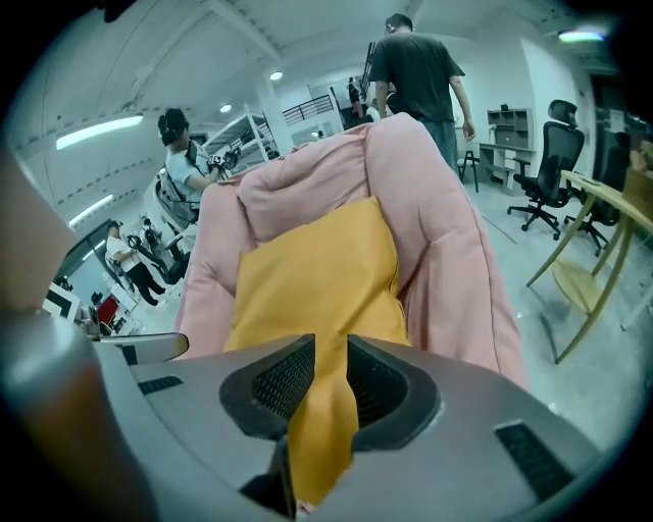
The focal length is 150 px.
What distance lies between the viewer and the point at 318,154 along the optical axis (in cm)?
31.7

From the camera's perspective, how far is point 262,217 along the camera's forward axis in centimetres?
39.1

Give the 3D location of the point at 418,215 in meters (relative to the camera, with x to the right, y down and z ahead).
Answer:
(0.145, -0.072, 0.220)

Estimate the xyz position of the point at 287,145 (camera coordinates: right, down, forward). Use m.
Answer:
(-0.650, -1.869, 2.112)

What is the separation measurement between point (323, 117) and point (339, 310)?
5068mm

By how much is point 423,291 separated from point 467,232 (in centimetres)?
10.3

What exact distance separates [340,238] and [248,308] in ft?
0.657

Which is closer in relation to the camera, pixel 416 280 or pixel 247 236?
pixel 416 280

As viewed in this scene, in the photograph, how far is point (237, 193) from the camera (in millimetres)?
405

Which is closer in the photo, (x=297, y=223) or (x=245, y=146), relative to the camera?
(x=297, y=223)

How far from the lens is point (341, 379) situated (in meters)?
0.134

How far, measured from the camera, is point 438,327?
16.1cm

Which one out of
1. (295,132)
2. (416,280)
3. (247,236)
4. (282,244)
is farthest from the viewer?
(295,132)

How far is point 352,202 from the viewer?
30.7 cm

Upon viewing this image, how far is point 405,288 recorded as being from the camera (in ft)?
0.857

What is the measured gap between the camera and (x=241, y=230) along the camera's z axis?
407 mm

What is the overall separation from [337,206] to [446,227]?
0.230 meters

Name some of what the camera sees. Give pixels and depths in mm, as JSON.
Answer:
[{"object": "pillow", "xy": [306, 275], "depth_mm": 219}]
